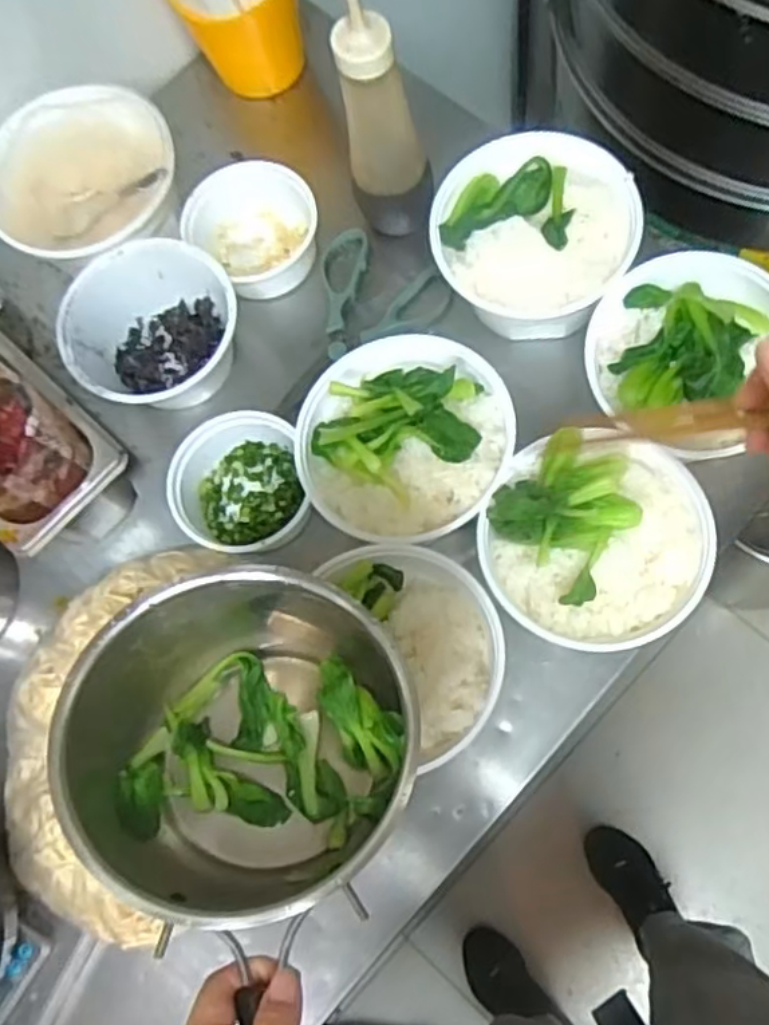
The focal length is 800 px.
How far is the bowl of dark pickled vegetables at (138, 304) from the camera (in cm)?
69.2
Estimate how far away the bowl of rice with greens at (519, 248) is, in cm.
66.4
